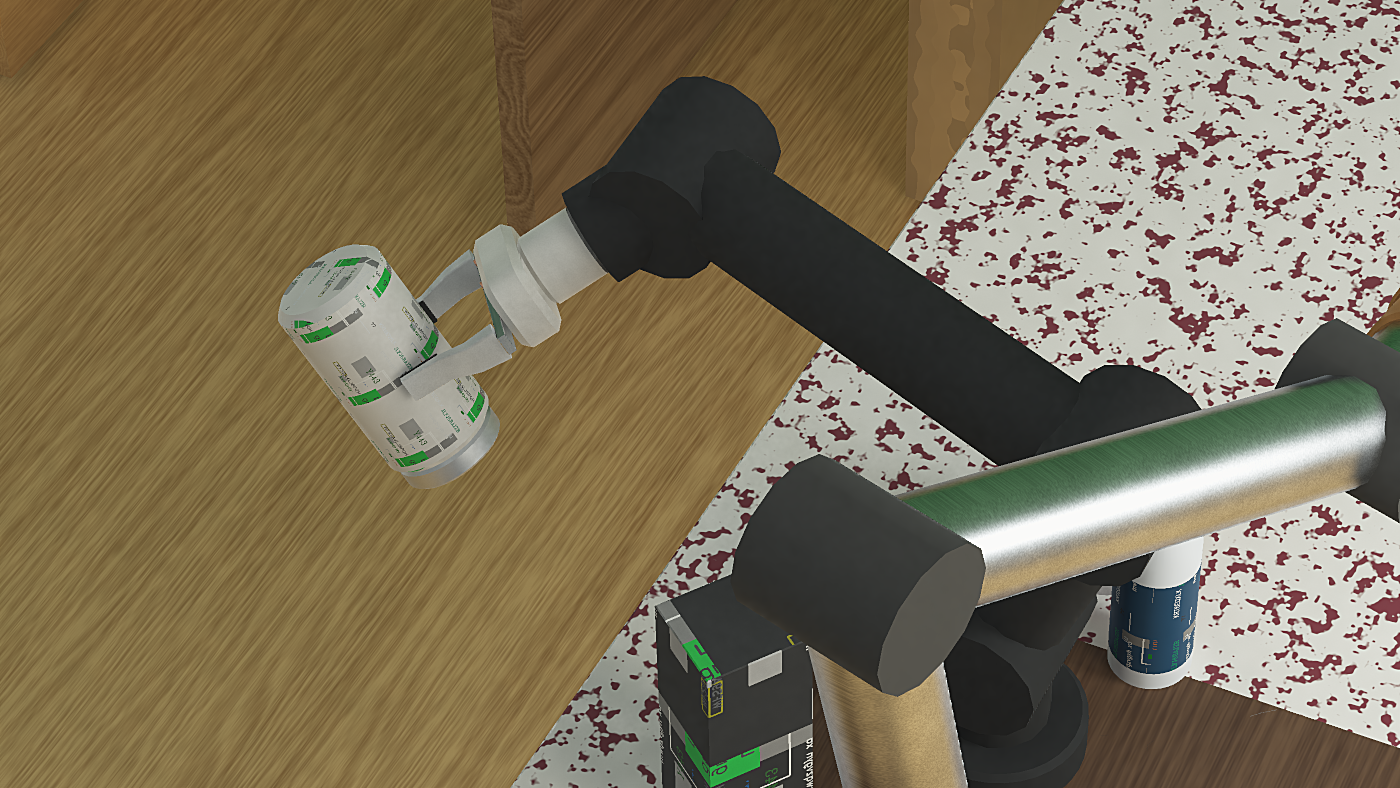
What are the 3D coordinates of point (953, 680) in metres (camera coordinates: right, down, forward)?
(0.153, 0.173, 2.679)

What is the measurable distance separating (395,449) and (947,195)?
0.511 m

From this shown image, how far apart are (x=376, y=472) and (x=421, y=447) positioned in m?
1.061

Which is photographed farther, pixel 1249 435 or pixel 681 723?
pixel 681 723

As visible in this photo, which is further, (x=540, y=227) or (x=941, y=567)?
(x=540, y=227)

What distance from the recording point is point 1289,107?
10.383 feet

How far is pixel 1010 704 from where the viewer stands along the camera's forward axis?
266.8 centimetres

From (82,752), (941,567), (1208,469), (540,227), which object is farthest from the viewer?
(82,752)

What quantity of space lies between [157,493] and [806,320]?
1282mm

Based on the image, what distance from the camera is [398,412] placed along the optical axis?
278.0cm

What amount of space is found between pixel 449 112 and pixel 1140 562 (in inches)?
68.50

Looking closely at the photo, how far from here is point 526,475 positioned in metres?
3.843

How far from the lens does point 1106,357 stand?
3.004 meters

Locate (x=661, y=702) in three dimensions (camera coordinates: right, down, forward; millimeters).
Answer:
(-23, 185, 2672)

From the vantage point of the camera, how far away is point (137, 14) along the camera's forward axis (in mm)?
4251

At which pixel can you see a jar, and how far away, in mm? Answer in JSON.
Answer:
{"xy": [371, 357], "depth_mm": 2759}

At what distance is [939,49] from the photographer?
3906 mm

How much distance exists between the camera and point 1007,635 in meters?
2.647
